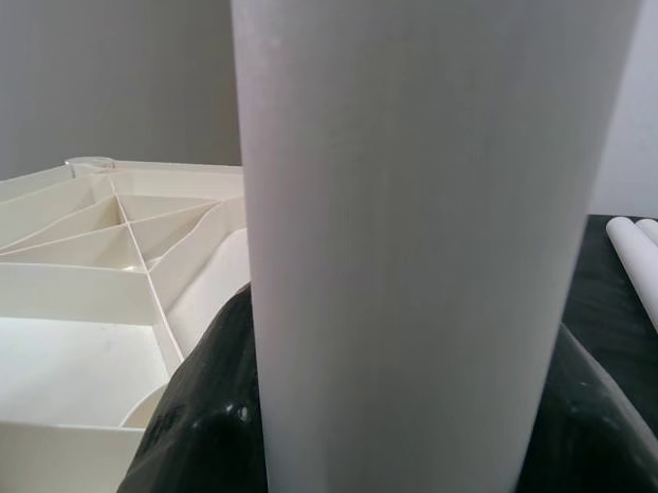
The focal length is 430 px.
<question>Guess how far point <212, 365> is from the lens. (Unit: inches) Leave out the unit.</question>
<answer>2.4</answer>
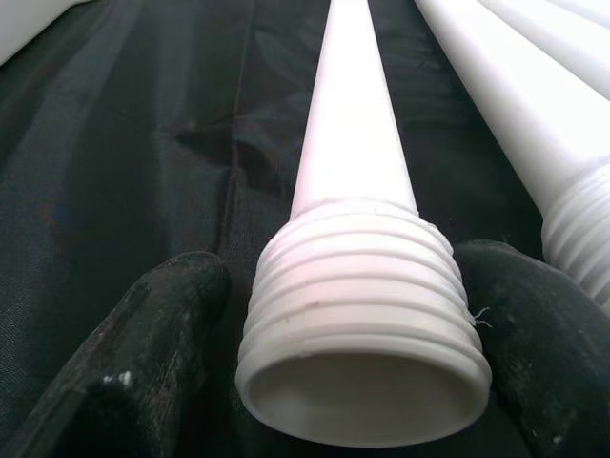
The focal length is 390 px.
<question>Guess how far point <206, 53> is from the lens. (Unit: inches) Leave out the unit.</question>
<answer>9.8</answer>
